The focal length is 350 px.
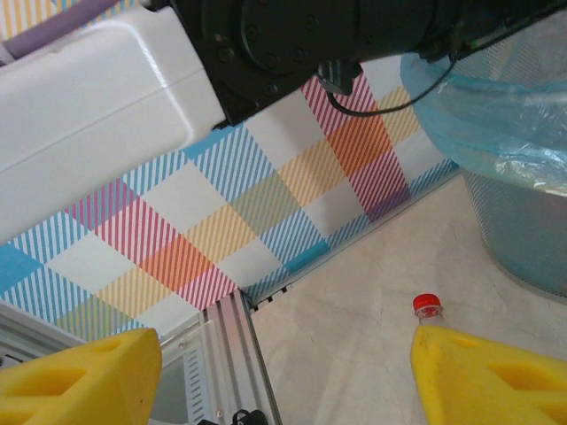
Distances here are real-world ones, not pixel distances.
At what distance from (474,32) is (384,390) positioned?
367 mm

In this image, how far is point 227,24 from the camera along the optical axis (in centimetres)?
13.7

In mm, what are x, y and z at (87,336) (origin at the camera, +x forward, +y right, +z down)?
(588, -327, 209)

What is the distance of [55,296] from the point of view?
1.724 ft

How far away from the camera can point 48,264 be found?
49.3cm

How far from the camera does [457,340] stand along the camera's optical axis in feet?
0.261

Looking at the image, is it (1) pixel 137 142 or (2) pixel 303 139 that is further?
(2) pixel 303 139

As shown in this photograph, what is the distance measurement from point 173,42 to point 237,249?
0.465 metres

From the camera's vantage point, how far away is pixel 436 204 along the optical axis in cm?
53.3

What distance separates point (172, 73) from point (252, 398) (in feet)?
1.503

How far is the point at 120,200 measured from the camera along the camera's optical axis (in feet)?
1.547

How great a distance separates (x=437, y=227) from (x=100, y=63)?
0.488 meters

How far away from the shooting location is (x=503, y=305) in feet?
1.295

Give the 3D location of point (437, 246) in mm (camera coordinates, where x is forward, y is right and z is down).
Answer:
(485, 221, 46)

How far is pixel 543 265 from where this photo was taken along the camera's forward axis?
0.340 meters

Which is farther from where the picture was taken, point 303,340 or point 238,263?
point 238,263

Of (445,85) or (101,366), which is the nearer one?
(101,366)
